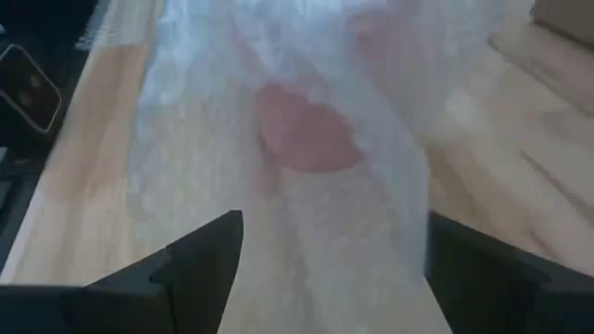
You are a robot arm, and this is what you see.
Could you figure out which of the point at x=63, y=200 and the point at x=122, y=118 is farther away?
The point at x=122, y=118
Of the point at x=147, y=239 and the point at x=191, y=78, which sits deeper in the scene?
The point at x=191, y=78
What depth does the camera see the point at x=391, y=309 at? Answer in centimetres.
13.2 cm
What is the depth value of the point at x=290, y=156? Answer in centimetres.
19.1 cm
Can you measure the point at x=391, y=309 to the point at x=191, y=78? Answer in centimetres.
22.2 cm
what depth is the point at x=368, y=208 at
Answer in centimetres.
16.6 cm
